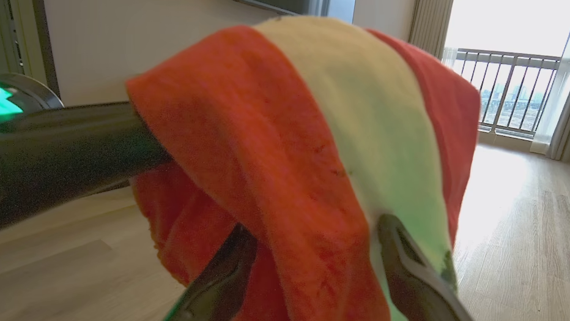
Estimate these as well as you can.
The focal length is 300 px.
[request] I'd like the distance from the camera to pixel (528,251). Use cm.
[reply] 109 cm.
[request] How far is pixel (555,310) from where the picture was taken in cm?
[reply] 79 cm.
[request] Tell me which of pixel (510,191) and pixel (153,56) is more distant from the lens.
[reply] Pixel (510,191).
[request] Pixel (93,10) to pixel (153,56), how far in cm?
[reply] 27 cm.
